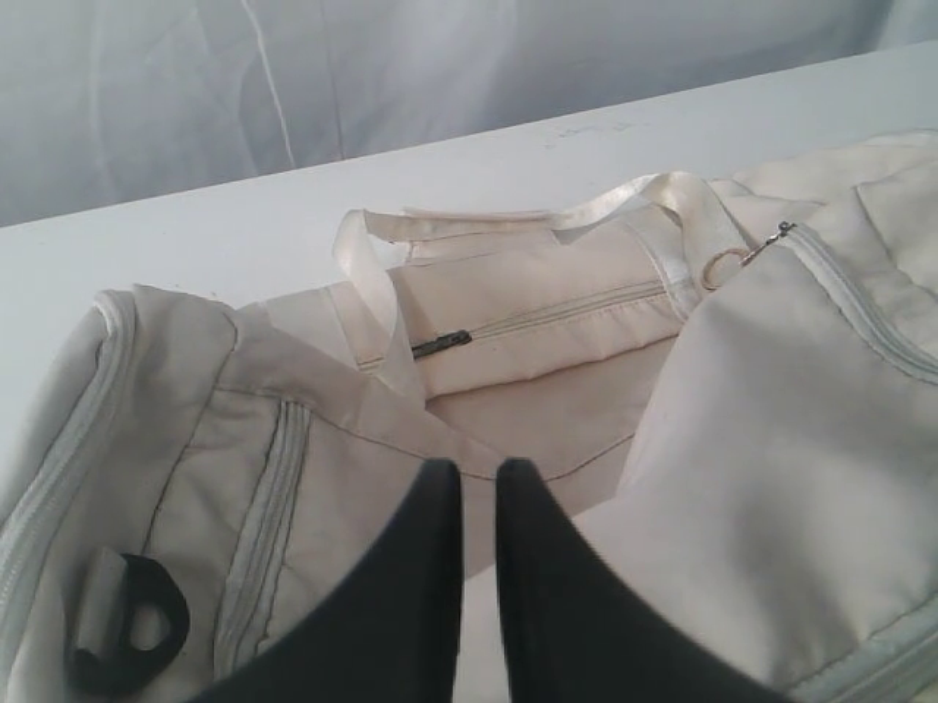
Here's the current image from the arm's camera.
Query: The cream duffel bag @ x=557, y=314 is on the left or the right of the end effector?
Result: Right
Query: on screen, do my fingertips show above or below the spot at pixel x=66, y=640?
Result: Above
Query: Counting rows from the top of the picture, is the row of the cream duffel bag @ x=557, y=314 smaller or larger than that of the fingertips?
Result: Smaller
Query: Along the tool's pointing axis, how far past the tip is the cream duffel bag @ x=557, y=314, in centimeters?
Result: 32.7 centimeters
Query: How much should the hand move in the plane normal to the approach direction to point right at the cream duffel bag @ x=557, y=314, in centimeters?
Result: Right by 5.5 centimeters, down by 8.6 centimeters
